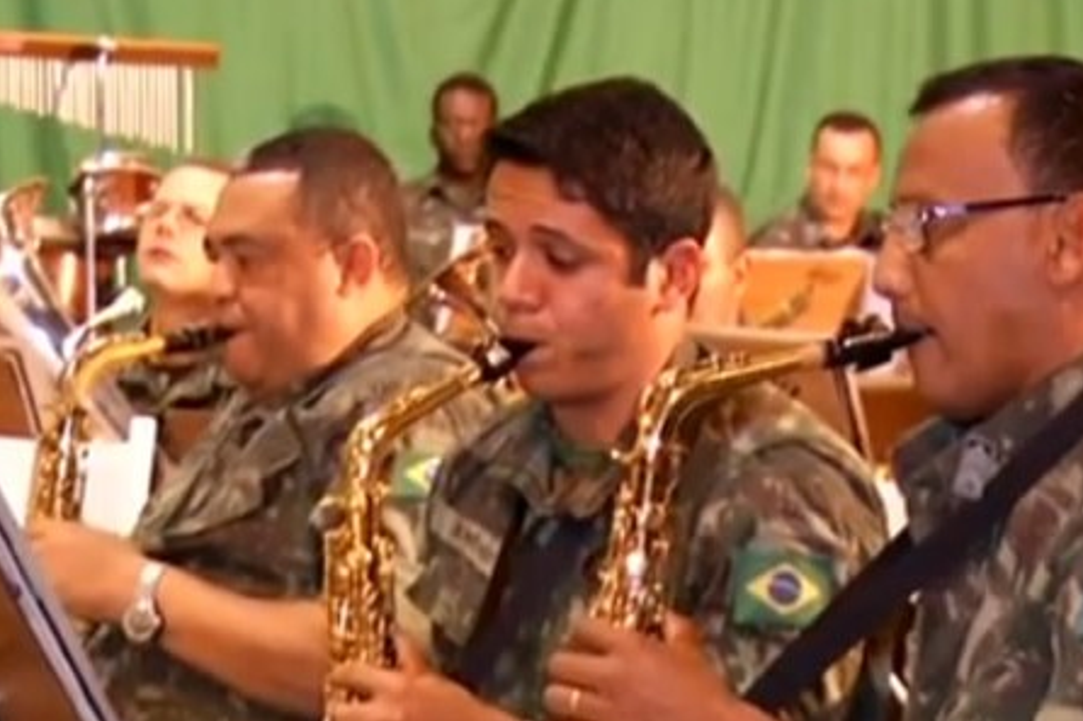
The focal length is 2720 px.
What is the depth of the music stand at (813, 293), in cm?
632.0
